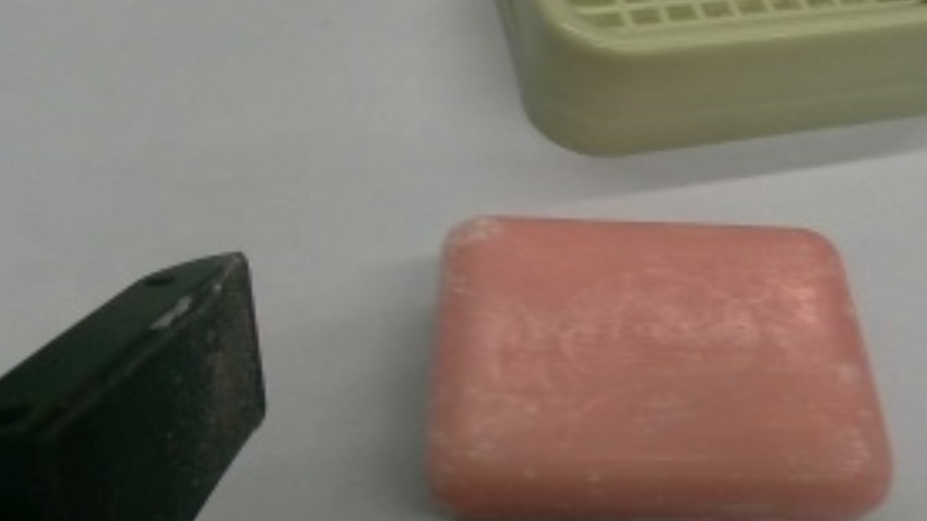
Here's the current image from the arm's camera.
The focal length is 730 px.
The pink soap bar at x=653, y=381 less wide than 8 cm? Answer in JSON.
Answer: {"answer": true}
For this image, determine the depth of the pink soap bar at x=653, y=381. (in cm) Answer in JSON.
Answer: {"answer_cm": 11.6}
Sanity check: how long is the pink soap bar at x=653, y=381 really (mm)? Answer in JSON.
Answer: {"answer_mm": 71}
